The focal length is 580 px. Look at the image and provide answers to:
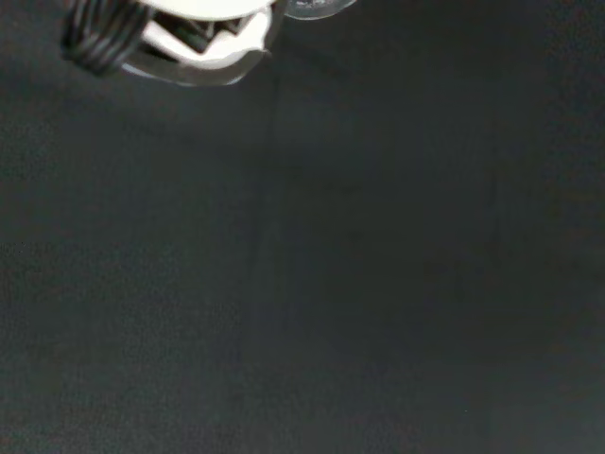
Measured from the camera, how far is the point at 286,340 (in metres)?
0.35

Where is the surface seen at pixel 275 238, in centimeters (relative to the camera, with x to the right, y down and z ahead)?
(-1.8, 0.7, 35.4)

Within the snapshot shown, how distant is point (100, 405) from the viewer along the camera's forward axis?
0.941ft

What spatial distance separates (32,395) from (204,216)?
0.406 feet

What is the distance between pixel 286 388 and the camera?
34.8cm

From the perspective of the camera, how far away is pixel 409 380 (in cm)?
40.5

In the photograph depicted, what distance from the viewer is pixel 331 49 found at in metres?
0.39

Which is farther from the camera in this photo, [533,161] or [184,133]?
[533,161]

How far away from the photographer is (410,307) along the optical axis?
1.353 ft

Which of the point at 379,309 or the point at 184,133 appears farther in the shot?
the point at 379,309

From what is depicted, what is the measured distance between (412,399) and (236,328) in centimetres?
14.8

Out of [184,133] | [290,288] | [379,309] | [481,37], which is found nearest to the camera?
[184,133]

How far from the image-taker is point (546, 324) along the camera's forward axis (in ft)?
1.64

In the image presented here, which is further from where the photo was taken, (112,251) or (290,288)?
(290,288)

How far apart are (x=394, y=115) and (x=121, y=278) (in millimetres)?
229

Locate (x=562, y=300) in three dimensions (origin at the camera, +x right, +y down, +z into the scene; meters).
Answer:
(0.229, 0.064, 0.517)

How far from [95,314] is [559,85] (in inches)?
18.27

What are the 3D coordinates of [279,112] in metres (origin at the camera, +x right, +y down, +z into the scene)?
(-0.016, -0.073, 0.364)

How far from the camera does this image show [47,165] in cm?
28.4

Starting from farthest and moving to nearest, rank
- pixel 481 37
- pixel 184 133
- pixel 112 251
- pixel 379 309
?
1. pixel 481 37
2. pixel 379 309
3. pixel 184 133
4. pixel 112 251

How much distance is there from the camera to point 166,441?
30.3cm

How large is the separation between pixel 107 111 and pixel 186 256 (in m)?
0.09

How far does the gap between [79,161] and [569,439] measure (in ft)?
1.49
